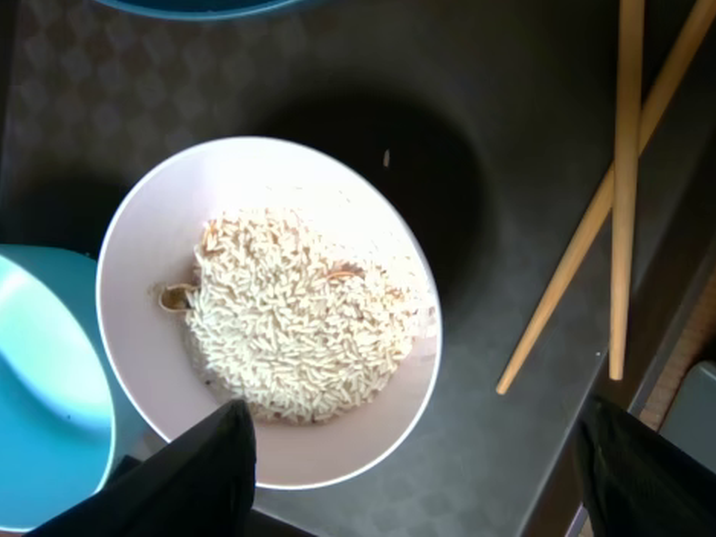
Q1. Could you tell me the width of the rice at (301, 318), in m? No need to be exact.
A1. About 0.09 m across.

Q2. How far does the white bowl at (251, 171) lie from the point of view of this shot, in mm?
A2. It's 177 mm away.

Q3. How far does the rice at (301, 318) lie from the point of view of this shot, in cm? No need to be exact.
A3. That's 19 cm.

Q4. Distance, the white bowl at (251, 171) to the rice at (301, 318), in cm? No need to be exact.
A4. Straight line: 6 cm.

